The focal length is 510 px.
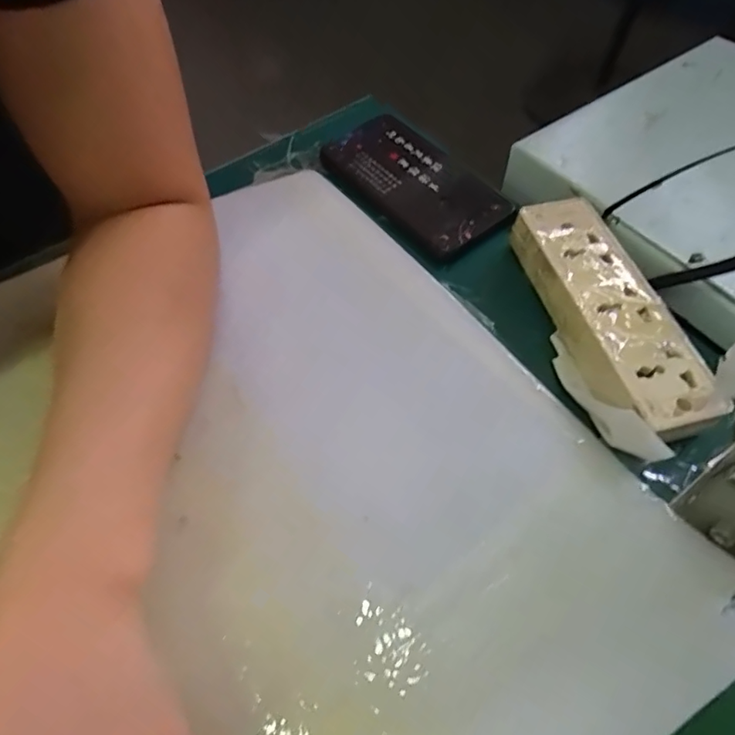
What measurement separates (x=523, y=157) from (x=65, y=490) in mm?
361

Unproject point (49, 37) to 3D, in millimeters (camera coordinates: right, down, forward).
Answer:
(-136, -141, 218)

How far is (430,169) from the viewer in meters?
0.400

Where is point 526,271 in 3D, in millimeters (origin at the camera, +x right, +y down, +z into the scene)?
(109, -66, 351)

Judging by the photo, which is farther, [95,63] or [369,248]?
[369,248]

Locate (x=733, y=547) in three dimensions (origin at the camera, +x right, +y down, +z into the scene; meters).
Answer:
(0.175, 0.086, 0.244)

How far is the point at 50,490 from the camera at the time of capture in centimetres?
22.2

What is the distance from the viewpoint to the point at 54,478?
0.743 feet

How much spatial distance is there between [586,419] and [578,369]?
3.4 cm

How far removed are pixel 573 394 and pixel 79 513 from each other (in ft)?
0.857

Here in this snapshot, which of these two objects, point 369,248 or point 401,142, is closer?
point 369,248

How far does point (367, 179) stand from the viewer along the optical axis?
1.315 ft

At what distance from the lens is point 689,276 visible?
302 mm

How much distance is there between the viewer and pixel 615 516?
264mm

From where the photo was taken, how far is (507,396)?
0.304 m

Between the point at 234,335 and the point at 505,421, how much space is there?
0.175 m

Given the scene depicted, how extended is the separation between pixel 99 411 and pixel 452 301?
216mm

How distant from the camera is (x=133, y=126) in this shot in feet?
0.856

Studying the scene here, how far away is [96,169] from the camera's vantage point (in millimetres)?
262

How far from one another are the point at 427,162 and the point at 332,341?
176 mm

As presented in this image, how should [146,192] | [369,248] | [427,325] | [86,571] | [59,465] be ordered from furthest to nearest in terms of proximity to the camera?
[369,248], [427,325], [146,192], [59,465], [86,571]

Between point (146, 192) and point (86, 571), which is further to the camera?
point (146, 192)

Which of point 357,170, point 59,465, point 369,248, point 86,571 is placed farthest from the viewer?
point 357,170
